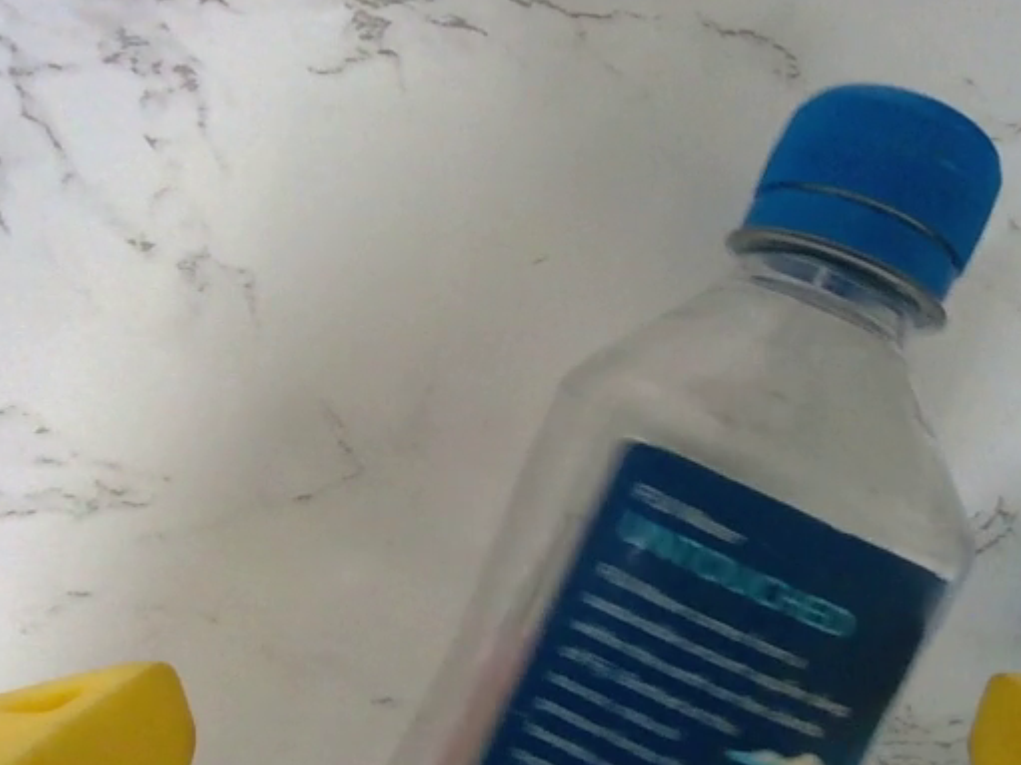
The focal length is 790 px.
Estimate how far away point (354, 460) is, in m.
0.130
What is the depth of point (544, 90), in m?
0.128
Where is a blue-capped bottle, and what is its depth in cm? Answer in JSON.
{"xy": [612, 754], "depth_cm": 8.6}
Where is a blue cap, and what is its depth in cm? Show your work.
Pixel: (880, 170)
Edge pixels: (780, 144), (988, 217)
Apparent size = sqrt((988 - 780)**2 + (217 - 144)**2) = 220 px
Physical size ~ 2.7 cm
Distance from the camera = focal length * physical size / apparent size = 790 * 2.7 / 220 = 9.7 cm
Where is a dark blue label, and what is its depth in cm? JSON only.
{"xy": [728, 640], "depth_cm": 8.5}
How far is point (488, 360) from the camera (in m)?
0.131
